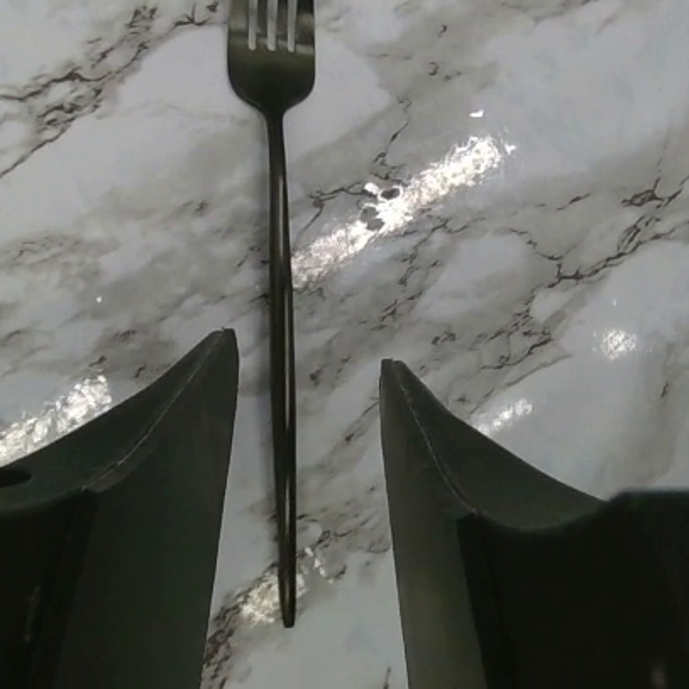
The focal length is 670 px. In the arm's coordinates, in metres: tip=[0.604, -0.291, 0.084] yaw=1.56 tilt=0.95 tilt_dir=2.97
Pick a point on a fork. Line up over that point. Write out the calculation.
Fork: at (270, 53)
Where the gripper would land: (269, 363)
Error right in the picture ≈ -0.001 m
Error up in the picture ≈ 0.094 m
Picture right, in the arm's axes = (cos(yaw), sin(yaw)) = (cos(1.56), sin(1.56)) = (0.011, 1.000)
Picture up, in the arm's axes = (-sin(yaw), cos(yaw)) = (-1.000, 0.011)
Move = error right * picture right + error up * picture up = -0.001 * (0.011, 1.000) + 0.094 * (-1.000, 0.011) = (-0.094, 0.000) m
New position = tip + move = (0.604, -0.291) + (-0.094, 0.000) = (0.510, -0.291) m
Length of the move = sqrt((-0.094)^2 + 0.000^2) = 0.094 m
Lined up before moving (within 0.02 m)? 0.094 >= 0.02, so no
